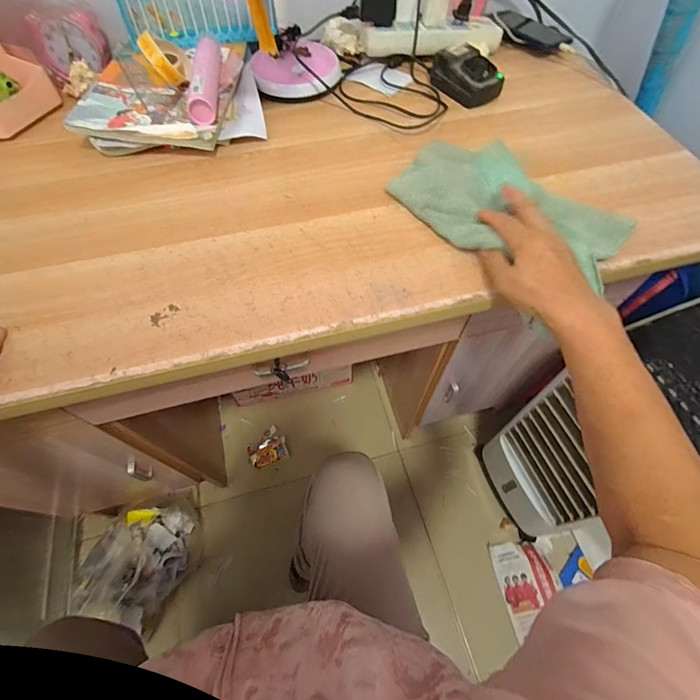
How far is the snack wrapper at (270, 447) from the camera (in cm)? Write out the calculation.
Edges: (251, 466), (285, 436)
Real size ≈ 12.1 cm
Apparent size = sqrt((285 - 251)^2 + (466 - 436)^2) = 45 px
Focal length ≈ 370 px
Depth = focal length * real size / apparent size = 370 * 12.1 / 45 = 99.5 cm
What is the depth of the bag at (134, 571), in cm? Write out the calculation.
Edges: (172, 505), (105, 620)
Real size ≈ 29.3 cm
Apparent size = sqrt((172 - 105)^2 + (620 - 505)^2) = 133 px
Depth = focal length * real size / apparent size = 370 * 29.3 / 133 = 81.5 cm
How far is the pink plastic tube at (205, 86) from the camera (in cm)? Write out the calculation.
Edges: (207, 36), (200, 126)
Real size ≈ 12.4 cm
Apparent size = sqrt((207 - 200)^2 + (126 - 36)^2) = 90 px
Depth = focal length * real size / apparent size = 370 * 12.4 / 90 = 51.0 cm
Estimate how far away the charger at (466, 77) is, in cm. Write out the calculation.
Edges: (435, 54), (498, 97)
Real size ≈ 11.5 cm
Apparent size = sqrt((498 - 435)^2 + (97 - 54)^2) = 76 px
Depth = focal length * real size / apparent size = 370 * 11.5 / 76 = 56.0 cm
